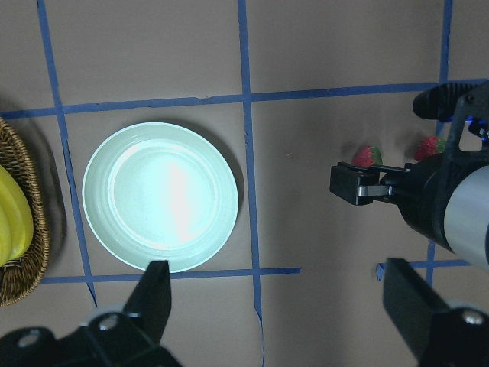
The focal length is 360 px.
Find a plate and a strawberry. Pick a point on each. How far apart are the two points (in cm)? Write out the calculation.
Plate: at (160, 191), depth: about 46.5 cm
Strawberry: at (369, 156), depth: about 42.6 cm
Difference across the image: about 26.1 cm
Depth difference = 46.5 - 42.6 = 3.9 cm
Total distance = sqrt(difference across the image^2 + depth difference^2) = sqrt(26.1^2 + 3.9^2) = 26.4 cm
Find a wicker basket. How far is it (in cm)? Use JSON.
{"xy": [21, 274], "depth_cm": 48.6}
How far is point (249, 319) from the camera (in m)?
0.515
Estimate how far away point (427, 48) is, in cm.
42.1
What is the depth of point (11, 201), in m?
0.433
